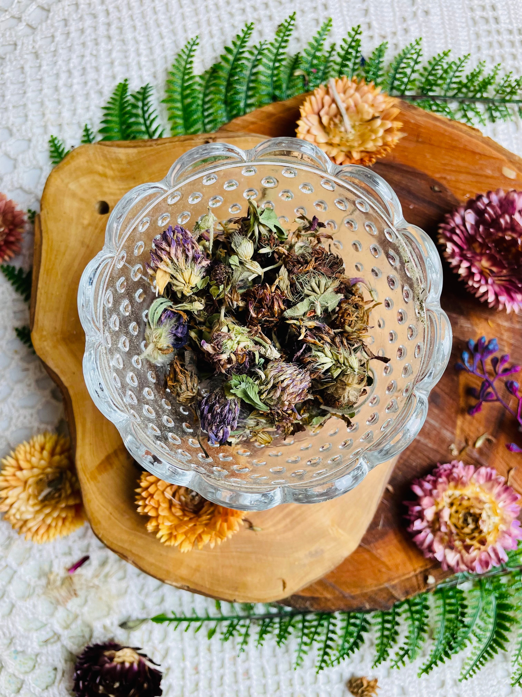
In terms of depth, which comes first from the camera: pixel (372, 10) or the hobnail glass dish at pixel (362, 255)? The hobnail glass dish at pixel (362, 255).
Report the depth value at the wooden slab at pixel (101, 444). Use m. Approximately 0.306 m.
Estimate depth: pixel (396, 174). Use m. Approximately 0.322 m.
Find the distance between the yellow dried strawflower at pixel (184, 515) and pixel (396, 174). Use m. Approximately 0.158 m.
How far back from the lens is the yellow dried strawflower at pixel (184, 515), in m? Approximately 0.303 m.
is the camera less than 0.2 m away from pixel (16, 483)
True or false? False.
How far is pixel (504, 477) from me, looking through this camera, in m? Approximately 0.328 m.
